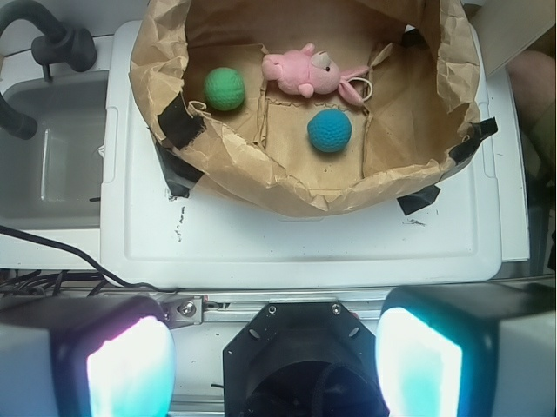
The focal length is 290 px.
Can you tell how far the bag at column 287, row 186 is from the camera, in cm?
17.1 cm
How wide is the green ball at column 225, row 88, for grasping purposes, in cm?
4.1 cm
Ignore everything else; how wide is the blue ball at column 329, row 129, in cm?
4.1 cm
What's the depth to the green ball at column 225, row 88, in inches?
11.1 in
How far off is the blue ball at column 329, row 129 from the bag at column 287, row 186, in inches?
4.9 in
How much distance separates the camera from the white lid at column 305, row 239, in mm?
288 mm
